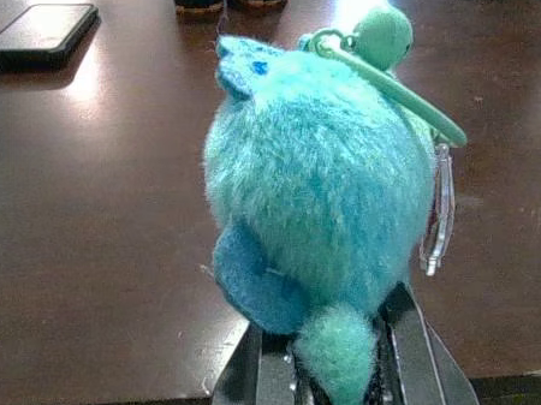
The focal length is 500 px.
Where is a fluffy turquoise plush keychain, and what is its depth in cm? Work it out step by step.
Position in the image: (321, 143)
Edges: (213, 212), (419, 238)
Size in the image = sqrt((419 - 213)^2 + (238 - 212)^2) = 208 px
True size: about 3.3 cm
Distance from the camera = focal length * true size / size in the image = 500 * 3.3 / 208 = 7.9 cm
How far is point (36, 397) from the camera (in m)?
0.196
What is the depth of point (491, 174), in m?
0.306
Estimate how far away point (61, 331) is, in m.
0.222
